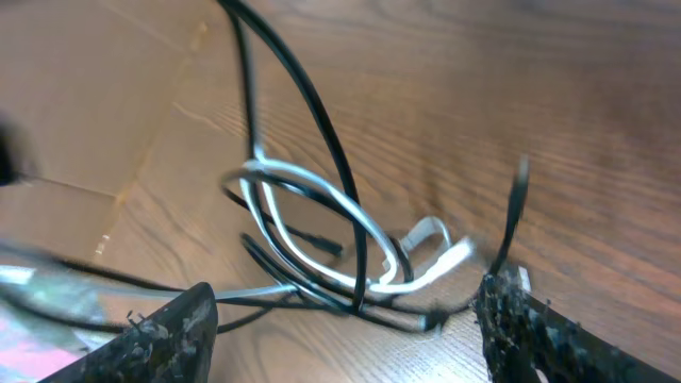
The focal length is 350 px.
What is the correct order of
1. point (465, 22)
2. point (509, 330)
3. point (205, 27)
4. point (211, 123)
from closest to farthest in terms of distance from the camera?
point (509, 330)
point (465, 22)
point (211, 123)
point (205, 27)

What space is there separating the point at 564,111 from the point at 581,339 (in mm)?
287

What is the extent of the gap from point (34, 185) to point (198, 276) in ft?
1.54

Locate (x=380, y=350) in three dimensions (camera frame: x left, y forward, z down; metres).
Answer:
(-0.041, 0.326, 0.152)

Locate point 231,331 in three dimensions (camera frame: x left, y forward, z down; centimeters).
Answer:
(14.1, 45.8, 18.9)

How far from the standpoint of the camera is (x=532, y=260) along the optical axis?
0.27 metres

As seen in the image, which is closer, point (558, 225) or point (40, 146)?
point (558, 225)

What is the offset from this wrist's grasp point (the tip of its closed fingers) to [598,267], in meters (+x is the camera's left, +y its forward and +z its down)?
(-0.187, 0.150, 0.021)

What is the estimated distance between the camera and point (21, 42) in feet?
2.07

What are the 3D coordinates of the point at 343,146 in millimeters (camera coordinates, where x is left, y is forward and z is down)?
(-8, 433, -55)

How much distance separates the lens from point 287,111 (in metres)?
0.52

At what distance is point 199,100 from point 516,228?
25.86 inches

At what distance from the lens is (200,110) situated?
0.71 metres

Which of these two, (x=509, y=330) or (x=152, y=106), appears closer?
(x=509, y=330)

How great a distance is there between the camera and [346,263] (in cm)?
37.8

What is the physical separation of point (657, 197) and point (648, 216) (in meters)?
0.01

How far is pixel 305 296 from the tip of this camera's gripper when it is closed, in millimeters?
320

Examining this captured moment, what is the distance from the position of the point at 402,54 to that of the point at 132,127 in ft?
2.21

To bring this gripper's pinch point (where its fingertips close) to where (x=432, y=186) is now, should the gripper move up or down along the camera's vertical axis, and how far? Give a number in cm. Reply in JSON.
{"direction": "up", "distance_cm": 3.8}

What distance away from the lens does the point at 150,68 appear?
0.78m

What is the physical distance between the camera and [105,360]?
0.202ft

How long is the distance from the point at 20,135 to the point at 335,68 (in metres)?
0.65

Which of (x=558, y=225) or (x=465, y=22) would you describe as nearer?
(x=558, y=225)

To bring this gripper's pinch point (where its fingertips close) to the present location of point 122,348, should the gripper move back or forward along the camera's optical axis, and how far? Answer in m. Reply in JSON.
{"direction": "back", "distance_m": 0.029}

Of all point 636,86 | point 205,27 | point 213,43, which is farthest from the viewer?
point 205,27

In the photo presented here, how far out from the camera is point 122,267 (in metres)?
0.71

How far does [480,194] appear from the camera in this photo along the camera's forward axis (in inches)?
12.25
